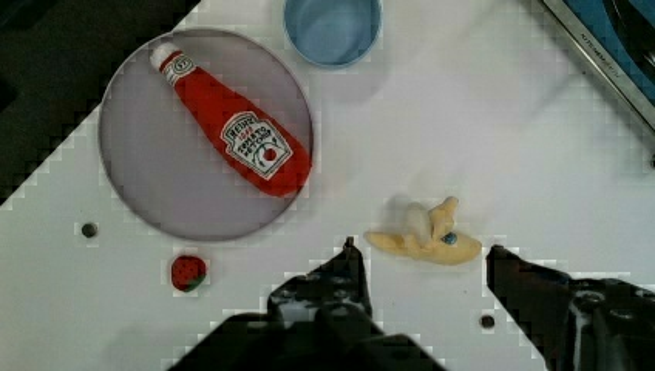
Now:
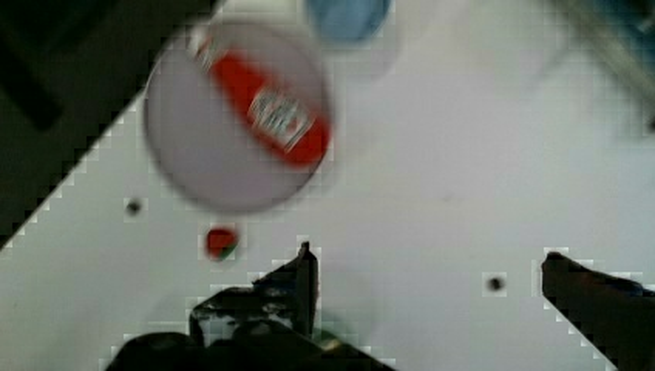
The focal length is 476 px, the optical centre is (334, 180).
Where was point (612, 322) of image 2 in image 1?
on the gripper
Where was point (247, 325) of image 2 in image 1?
on the gripper
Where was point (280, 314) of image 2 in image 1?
on the gripper
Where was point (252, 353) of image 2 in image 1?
on the gripper
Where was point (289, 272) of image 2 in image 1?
on the gripper
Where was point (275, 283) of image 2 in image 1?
on the gripper
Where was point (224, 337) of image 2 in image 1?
on the gripper
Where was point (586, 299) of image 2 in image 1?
on the gripper
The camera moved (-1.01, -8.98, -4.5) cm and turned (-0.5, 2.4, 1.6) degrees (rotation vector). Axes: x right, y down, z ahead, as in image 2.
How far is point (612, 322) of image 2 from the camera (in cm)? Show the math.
Same point in image 1: it moves with the camera, so can't triangulate
Estimated depth ~ 13.0 cm
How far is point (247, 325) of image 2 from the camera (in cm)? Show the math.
Same point in image 1: it moves with the camera, so can't triangulate
Estimated depth ~ 10.4 cm
